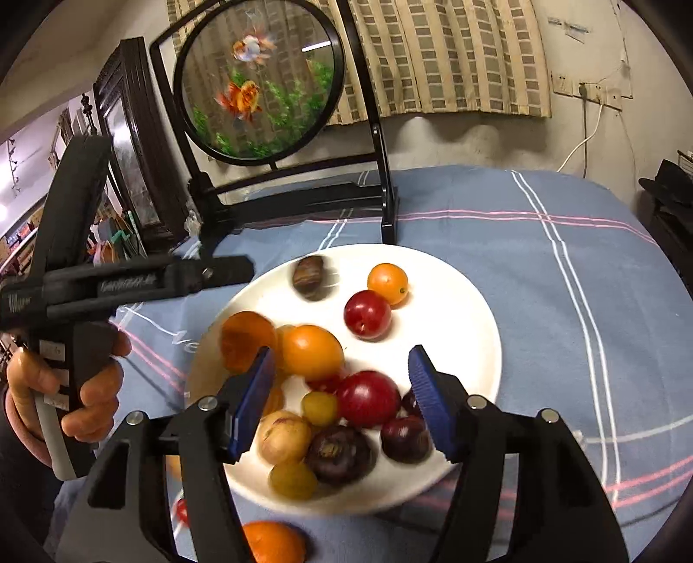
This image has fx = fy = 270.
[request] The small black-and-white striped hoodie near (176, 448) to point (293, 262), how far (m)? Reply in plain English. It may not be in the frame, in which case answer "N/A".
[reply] N/A
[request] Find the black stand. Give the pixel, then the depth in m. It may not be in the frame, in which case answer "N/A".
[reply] (303, 204), 0.415 meters
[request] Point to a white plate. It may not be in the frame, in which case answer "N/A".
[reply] (454, 312)
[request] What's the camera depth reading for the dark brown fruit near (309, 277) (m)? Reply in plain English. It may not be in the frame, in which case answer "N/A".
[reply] The z-distance from the camera to the dark brown fruit near (309, 277) is 0.265 meters.
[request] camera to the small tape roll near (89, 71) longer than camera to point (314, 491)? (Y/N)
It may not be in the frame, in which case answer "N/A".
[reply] N/A
